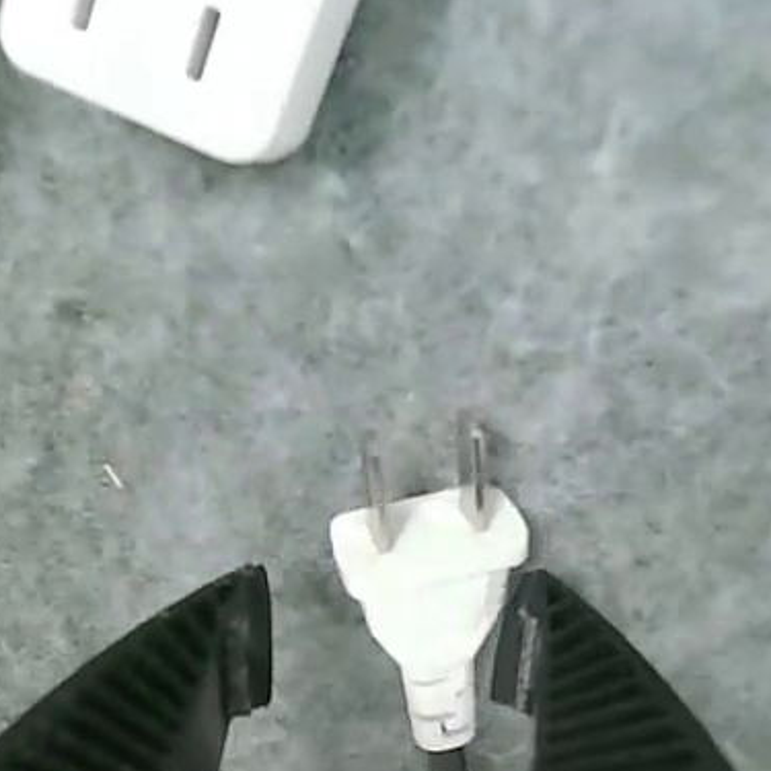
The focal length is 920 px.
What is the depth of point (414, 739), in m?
0.151
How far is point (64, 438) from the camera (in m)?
0.136
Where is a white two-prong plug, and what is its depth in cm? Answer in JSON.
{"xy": [424, 564], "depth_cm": 12.8}
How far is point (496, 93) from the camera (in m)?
0.108
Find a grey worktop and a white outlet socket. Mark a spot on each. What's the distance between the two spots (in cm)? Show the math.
Grey worktop: at (728, 253), depth ≈ 11.2 cm
White outlet socket: at (184, 31), depth ≈ 9.0 cm
Gap across the image ≈ 6.4 cm
Depth gap = 11.2 − 9.0 = 2.2 cm
Total distance = √(gap across the image² + depth gap²) = √(6.4² + 2.2²) = 6.8 cm
